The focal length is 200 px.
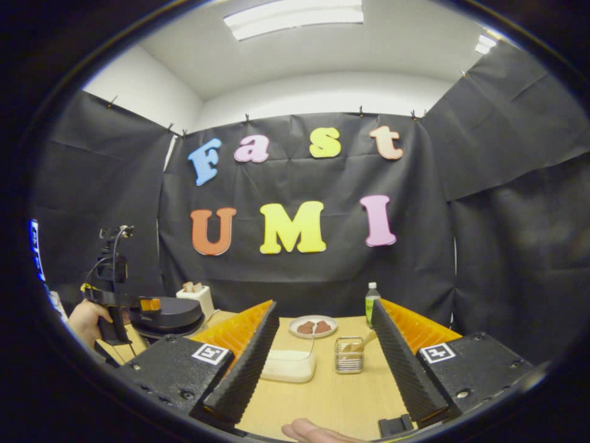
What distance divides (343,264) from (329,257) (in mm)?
84

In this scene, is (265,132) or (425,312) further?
(265,132)

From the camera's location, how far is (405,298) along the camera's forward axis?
0.85m

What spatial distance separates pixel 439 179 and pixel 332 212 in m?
0.71

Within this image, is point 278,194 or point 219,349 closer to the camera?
point 219,349

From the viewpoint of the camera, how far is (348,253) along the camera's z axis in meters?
0.97

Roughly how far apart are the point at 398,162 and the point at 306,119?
705 millimetres

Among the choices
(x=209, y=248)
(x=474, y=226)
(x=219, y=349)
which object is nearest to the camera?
(x=219, y=349)

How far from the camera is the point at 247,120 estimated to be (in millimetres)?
1211

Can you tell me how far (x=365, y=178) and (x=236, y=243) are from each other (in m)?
0.84

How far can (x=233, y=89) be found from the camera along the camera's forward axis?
68.43 inches

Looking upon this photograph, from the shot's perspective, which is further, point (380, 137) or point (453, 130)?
point (380, 137)

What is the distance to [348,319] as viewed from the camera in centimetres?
75.8

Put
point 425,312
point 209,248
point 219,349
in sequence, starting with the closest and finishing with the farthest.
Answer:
1. point 219,349
2. point 425,312
3. point 209,248

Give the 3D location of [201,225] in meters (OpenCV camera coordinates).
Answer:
(-0.576, 0.024, 1.112)

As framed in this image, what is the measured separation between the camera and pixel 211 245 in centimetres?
108.2

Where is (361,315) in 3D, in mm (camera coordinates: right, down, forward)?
(337, 572, 887)

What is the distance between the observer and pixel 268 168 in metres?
1.15

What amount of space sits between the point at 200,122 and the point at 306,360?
2273 millimetres

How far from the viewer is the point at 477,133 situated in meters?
0.56

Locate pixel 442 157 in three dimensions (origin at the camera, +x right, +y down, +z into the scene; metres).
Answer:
(0.877, -0.461, 0.883)

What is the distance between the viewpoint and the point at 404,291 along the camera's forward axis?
85.9 centimetres

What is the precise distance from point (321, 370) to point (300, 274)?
2.023 ft
